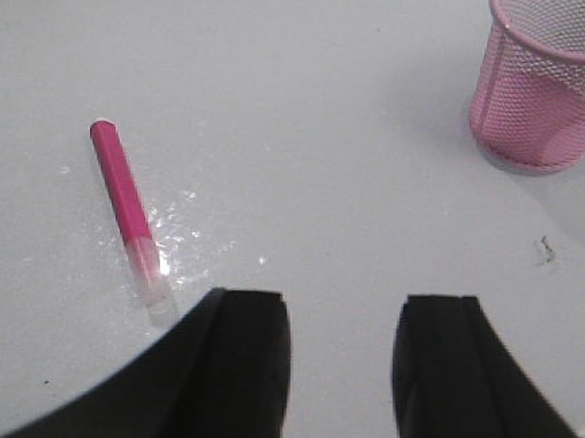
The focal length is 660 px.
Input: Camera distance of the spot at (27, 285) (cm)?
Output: 37.5 centimeters from the camera.
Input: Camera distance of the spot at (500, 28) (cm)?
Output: 33.2 centimeters from the camera.
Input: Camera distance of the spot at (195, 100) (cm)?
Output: 44.3 centimeters from the camera.
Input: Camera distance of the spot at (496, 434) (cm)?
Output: 8.2 centimeters from the camera.
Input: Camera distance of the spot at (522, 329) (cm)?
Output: 34.3 centimeters from the camera.
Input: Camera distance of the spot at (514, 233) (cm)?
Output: 37.3 centimeters from the camera.
